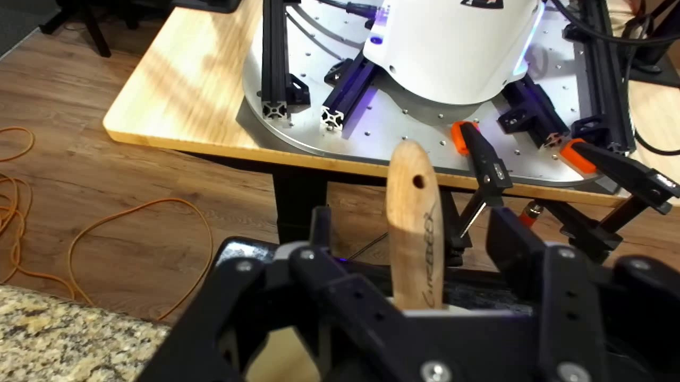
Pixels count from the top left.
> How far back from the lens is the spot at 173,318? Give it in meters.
1.134
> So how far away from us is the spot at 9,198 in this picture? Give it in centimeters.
130.3
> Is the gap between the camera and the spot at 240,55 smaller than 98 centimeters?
Yes.
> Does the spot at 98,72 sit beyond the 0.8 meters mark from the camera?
Yes.
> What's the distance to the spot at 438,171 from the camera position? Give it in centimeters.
39.4
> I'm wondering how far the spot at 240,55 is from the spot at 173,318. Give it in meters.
0.924
